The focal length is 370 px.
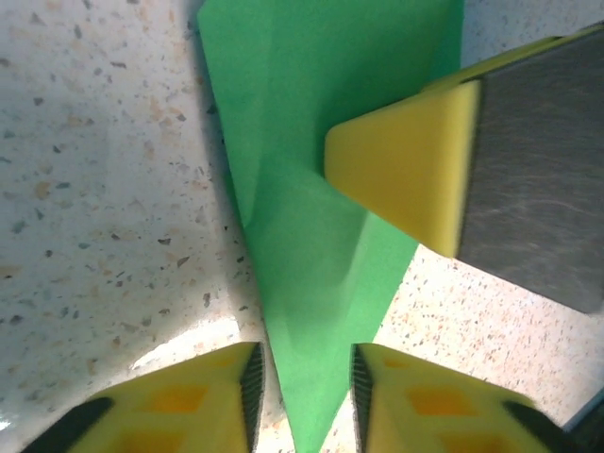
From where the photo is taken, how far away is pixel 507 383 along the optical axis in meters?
0.239

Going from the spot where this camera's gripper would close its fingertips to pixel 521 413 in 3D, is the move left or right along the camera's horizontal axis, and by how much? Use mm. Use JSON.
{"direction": "right", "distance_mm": 35}

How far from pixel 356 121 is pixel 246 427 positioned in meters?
0.074

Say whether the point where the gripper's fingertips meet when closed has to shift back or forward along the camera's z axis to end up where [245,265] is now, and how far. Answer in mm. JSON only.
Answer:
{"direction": "forward", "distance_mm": 20}

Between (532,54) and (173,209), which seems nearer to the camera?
(532,54)

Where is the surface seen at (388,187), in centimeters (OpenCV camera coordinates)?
(2.0, -0.9, 8.5)

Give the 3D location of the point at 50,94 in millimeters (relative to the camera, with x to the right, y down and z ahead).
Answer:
(-54, -28, 79)

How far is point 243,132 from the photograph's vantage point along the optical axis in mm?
102

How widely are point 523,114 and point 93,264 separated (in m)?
0.098

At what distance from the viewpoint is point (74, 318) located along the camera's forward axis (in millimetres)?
89

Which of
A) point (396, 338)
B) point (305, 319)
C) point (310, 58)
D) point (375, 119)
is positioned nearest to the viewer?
point (375, 119)

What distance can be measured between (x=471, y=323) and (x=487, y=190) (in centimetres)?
15.0

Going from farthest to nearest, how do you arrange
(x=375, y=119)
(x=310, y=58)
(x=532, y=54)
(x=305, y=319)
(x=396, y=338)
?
(x=396, y=338) > (x=305, y=319) > (x=310, y=58) > (x=375, y=119) > (x=532, y=54)

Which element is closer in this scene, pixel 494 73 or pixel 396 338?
pixel 494 73

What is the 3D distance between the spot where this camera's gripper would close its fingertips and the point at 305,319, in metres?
0.035

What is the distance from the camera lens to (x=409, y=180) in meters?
0.079

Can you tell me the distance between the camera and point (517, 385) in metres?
0.248

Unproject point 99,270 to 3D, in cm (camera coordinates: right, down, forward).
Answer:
(-5.0, 1.1, 9.0)

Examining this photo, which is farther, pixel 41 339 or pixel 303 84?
pixel 303 84

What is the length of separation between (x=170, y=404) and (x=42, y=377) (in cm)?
4.5

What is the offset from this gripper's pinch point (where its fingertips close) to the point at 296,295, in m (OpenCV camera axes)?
(-0.003, -0.011, 0.030)

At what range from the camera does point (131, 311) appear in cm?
9.6

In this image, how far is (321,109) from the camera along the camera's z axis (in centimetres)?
11.2

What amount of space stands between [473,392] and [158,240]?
8.0 cm

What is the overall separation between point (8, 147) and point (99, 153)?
0.017m

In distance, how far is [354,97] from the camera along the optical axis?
0.386 ft

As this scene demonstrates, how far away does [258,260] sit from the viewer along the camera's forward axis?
0.369 feet
